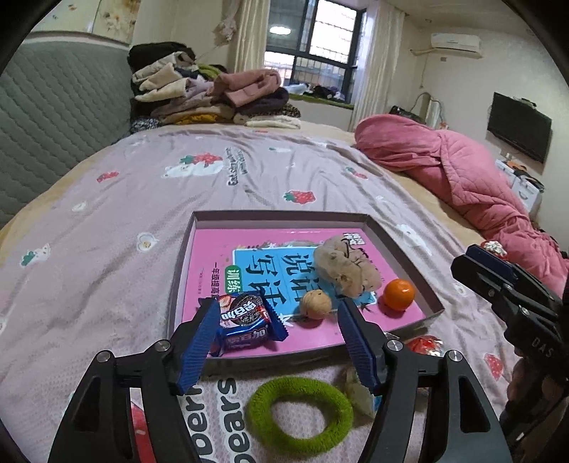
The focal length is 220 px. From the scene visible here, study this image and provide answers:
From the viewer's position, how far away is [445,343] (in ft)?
0.660

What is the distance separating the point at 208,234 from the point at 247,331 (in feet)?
0.600

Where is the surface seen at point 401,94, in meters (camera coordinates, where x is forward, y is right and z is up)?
(2.288, 1.759, 2.183)

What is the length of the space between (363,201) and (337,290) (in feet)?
1.042

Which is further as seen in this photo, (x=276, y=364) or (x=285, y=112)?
(x=285, y=112)

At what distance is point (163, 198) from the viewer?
0.367 metres

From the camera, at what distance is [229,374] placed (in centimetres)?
16.7

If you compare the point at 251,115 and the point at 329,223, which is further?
the point at 251,115

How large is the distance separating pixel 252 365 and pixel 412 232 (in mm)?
411

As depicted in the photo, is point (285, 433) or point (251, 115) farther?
point (251, 115)

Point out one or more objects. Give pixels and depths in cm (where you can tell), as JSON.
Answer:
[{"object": "shallow tray", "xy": [391, 254], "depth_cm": 31.7}, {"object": "green ring", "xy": [299, 415]}, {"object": "walnut", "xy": [315, 303], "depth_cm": 20.6}, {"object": "orange", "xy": [399, 293], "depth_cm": 22.5}, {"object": "pale wrapper", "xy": [359, 392], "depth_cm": 13.4}, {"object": "blue cookie pack", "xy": [249, 322], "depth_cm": 17.9}]

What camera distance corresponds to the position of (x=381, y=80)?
6.867 ft

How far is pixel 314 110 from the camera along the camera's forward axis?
2483 mm

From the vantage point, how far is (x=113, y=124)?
28.33 inches

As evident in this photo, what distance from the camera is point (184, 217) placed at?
0.335 m

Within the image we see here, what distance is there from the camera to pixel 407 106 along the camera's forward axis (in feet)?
7.938

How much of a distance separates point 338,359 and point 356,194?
41.5cm

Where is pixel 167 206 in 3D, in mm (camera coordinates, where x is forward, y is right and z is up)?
(347, -200, 66)
